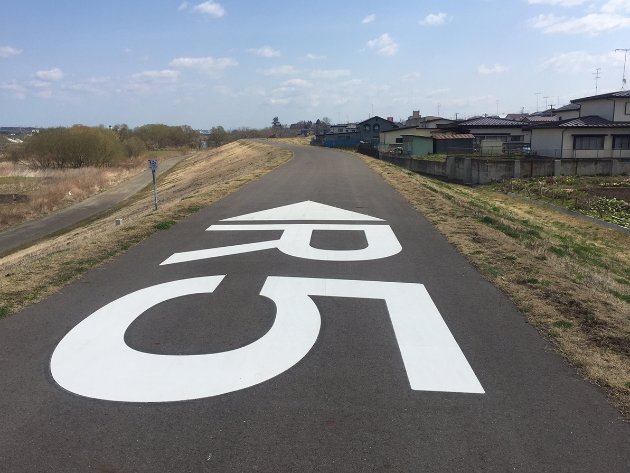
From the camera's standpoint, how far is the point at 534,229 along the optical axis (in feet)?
57.8

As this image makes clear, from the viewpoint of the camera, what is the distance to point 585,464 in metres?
3.63

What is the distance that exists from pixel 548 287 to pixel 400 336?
3083 mm

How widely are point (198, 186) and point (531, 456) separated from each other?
33427 mm

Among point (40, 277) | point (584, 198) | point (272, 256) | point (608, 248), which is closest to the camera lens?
point (40, 277)

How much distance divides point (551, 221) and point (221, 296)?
756 inches

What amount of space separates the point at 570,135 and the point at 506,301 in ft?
119

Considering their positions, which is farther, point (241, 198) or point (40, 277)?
point (241, 198)

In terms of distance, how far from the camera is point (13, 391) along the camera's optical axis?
4.67 m

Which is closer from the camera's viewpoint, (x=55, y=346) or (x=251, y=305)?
(x=55, y=346)

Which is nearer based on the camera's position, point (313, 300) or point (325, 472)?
point (325, 472)

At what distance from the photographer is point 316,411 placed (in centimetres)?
434

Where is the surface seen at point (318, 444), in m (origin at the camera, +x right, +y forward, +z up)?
(0.03, 3.86, -1.75)

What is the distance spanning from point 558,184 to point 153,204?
2637 cm

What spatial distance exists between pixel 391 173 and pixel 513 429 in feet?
76.1

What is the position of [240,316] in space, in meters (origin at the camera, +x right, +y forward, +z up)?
(-1.07, 6.56, -1.15)

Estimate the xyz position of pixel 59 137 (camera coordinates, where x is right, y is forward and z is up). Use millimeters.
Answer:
(-34985, 61970, 13591)

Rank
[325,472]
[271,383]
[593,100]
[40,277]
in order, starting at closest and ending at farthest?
1. [325,472]
2. [271,383]
3. [40,277]
4. [593,100]

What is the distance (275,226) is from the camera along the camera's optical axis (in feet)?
40.8

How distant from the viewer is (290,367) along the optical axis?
5.19 m

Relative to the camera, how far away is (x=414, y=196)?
17717 millimetres

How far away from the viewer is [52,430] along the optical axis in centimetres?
408

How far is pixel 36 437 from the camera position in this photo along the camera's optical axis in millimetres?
3974
